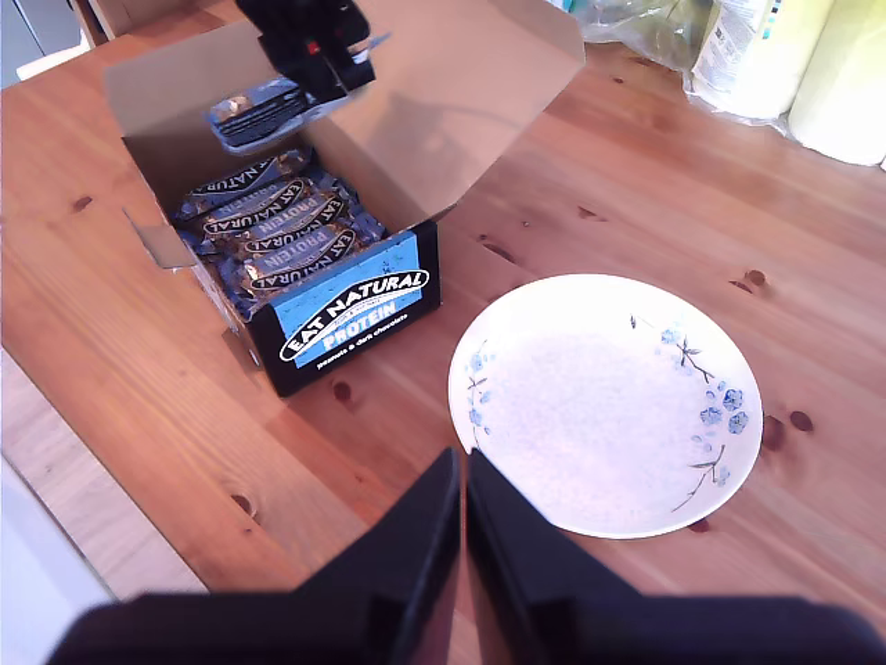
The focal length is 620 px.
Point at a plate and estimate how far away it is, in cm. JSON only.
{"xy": [598, 388], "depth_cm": 43.2}
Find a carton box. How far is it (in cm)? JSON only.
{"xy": [468, 69], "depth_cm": 45.2}
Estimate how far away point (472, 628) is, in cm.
35.2
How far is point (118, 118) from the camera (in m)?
0.48
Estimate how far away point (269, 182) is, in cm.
55.5
